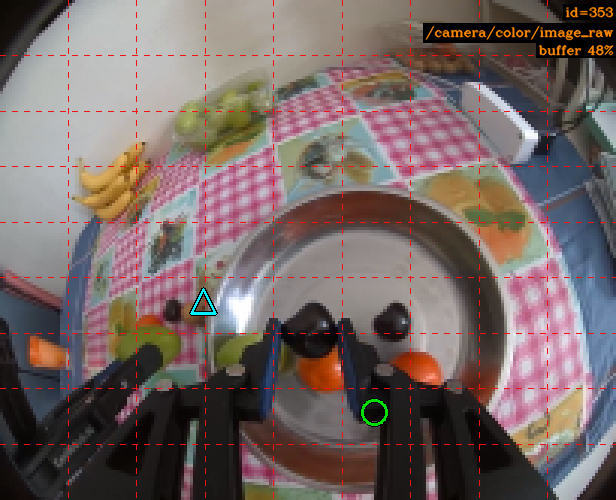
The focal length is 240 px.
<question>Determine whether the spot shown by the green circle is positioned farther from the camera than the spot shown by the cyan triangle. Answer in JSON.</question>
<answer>{"estimate": false}</answer>
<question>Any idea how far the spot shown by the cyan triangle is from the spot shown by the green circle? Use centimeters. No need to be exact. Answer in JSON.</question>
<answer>{"estimate_cm": 22}</answer>
